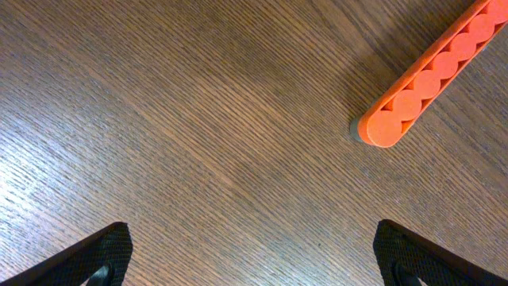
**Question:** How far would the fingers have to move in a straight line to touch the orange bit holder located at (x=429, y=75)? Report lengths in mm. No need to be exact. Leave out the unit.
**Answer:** 114

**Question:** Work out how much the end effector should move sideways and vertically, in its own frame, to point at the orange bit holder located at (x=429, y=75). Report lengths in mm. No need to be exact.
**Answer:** right: 87, up: 47

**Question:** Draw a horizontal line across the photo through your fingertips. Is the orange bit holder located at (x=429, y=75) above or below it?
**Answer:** above

